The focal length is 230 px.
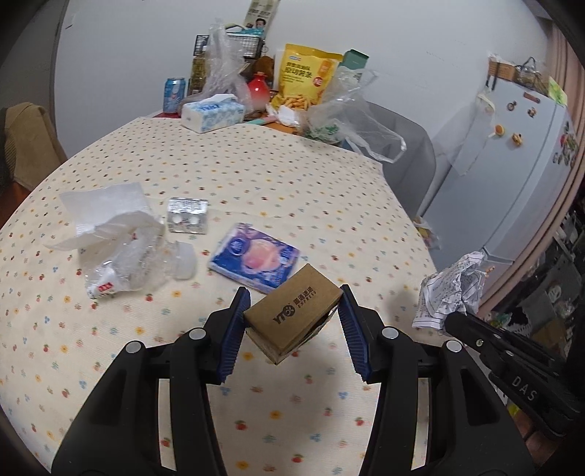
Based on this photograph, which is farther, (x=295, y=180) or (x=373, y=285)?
(x=295, y=180)

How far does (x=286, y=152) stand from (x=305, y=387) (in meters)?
0.42

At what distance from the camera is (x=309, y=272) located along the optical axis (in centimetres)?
11.5

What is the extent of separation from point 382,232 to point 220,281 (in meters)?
0.24

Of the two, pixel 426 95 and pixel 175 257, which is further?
pixel 426 95

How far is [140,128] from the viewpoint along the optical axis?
1.350 ft

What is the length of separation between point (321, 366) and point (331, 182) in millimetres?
317

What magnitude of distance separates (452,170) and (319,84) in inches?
36.04

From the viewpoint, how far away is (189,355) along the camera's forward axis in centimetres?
6.3

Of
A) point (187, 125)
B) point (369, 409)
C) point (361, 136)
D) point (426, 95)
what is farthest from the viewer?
point (426, 95)

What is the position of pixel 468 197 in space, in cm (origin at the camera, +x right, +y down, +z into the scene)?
(92.1, -19.6, 89.4)

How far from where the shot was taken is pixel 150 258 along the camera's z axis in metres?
0.16

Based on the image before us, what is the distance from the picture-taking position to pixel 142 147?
1.113ft

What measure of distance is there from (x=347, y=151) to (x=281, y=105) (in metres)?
0.32

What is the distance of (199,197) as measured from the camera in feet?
0.89

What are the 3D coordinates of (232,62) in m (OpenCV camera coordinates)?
(-0.175, -0.503, 0.498)

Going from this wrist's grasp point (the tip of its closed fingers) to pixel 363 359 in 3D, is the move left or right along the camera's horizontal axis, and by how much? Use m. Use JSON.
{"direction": "right", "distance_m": 0.026}

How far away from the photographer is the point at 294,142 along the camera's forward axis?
0.49m

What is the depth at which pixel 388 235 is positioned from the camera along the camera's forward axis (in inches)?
12.57

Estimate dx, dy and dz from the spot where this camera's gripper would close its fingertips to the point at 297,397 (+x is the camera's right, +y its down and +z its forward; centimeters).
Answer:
(0.4, 8.3, 0.2)

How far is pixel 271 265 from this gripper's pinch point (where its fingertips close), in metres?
0.07

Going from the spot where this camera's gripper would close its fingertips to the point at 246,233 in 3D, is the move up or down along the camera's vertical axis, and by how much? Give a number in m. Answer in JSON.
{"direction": "up", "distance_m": 0.036}

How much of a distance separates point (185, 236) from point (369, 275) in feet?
0.68

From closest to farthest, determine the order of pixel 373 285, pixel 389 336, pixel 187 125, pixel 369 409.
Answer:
1. pixel 389 336
2. pixel 369 409
3. pixel 373 285
4. pixel 187 125

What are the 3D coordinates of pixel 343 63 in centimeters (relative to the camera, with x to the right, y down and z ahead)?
(20.8, -69.7, 70.7)

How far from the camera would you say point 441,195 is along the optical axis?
43.28 inches

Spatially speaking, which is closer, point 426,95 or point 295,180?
point 295,180
